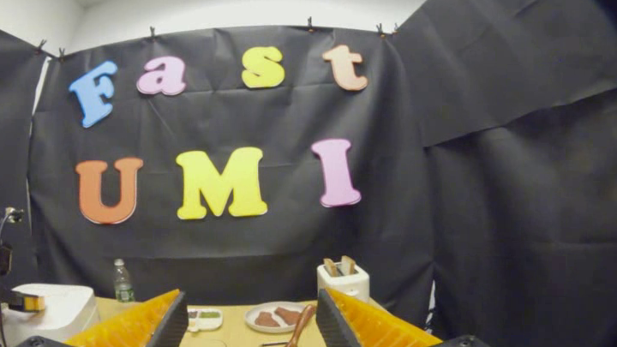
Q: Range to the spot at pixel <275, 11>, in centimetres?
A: 145.8cm.
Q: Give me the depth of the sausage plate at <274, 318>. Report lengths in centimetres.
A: 73.6cm.
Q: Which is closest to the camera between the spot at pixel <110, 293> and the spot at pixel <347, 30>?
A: The spot at pixel <110, 293>.
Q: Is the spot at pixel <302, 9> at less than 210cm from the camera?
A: Yes.
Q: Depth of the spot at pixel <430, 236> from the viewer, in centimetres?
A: 114.0cm.
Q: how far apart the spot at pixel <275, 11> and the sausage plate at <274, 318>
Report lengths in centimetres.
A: 182.3cm.
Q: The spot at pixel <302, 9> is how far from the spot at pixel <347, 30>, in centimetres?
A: 38.5cm.
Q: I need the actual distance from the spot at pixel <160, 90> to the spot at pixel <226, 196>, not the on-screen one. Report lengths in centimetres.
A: 64.7cm.
